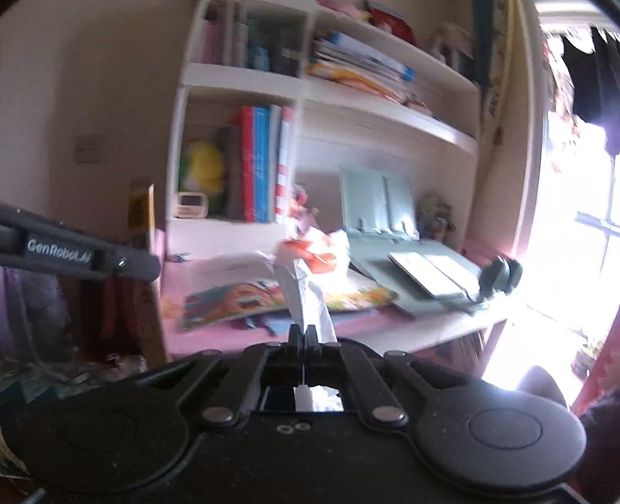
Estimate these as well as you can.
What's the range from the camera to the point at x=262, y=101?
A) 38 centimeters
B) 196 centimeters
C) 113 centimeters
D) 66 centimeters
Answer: D)
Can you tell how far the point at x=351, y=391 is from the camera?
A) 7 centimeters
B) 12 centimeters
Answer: A)
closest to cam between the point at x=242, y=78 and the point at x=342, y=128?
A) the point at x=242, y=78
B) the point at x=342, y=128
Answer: A)
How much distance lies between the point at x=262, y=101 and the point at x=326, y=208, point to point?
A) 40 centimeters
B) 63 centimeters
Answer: A)
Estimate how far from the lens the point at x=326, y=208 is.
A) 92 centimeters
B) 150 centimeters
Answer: A)
